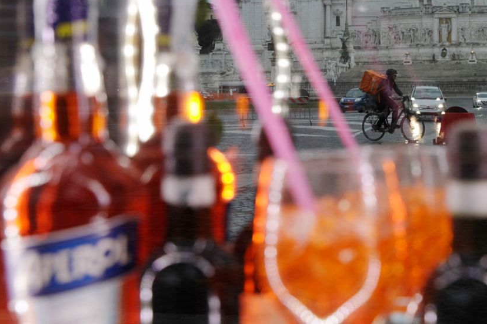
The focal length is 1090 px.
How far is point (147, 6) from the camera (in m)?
0.809
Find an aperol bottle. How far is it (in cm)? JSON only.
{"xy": [175, 107], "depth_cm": 79.0}
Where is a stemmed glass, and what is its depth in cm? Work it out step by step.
Location: (409, 222)
Edges: (403, 313), (413, 145)
Size in the image = sqrt((413 - 403)^2 + (313 - 145)^2) = 168 px
Actual size ≈ 10.6 cm
Depth = focal length * actual size / size in the image = 1090 * 10.6 / 168 = 68.8 cm
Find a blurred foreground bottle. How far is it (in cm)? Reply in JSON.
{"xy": [71, 177], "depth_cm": 68.1}
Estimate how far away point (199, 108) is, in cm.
79.9
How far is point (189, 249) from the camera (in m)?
0.704
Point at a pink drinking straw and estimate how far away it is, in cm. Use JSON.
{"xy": [254, 80], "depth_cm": 69.3}
